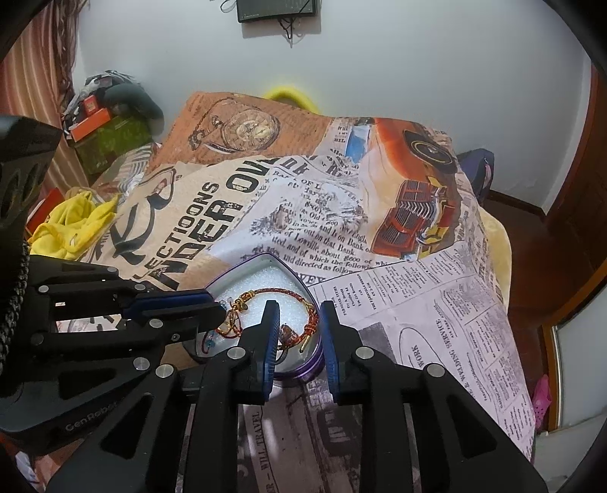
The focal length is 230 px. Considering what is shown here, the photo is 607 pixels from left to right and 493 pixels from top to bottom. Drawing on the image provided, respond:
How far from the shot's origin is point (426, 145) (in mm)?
481

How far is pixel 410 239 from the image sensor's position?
0.259m

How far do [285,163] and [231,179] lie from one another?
78mm

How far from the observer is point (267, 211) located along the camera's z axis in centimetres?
24.5

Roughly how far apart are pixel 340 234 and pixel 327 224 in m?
0.017

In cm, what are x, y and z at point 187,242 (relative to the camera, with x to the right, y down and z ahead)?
(-12.4, -0.5, 23.2)

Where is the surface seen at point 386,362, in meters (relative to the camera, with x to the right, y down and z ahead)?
(0.030, 0.040, 0.072)

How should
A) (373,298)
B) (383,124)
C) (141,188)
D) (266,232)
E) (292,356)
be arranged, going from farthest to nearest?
(383,124), (141,188), (266,232), (373,298), (292,356)

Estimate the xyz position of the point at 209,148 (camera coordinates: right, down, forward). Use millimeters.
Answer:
(-193, -204, 427)

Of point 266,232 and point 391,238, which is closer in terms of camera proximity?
point 266,232

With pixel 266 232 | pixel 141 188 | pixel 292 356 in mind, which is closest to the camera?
pixel 292 356

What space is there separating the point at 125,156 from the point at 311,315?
1199mm

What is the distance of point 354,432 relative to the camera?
11.2 centimetres

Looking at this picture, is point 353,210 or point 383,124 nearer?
point 353,210

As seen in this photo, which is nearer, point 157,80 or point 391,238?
point 391,238

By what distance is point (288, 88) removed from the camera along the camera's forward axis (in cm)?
107.3

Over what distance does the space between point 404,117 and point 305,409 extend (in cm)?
137.5

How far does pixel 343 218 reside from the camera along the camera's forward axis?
255mm

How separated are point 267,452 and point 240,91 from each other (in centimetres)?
147.8

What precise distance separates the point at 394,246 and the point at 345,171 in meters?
0.220

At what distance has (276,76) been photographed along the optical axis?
3.371 ft

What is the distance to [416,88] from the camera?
0.926 metres

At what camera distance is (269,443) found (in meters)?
0.108
